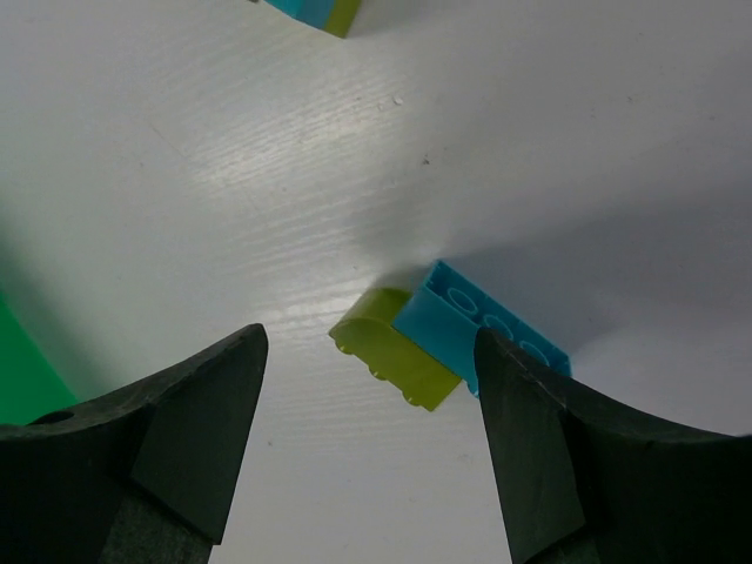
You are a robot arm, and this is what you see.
Q: Which way should I jog the tool to line it up with the blue lego at (442,317), left or right?
A: Right, judging by the image.
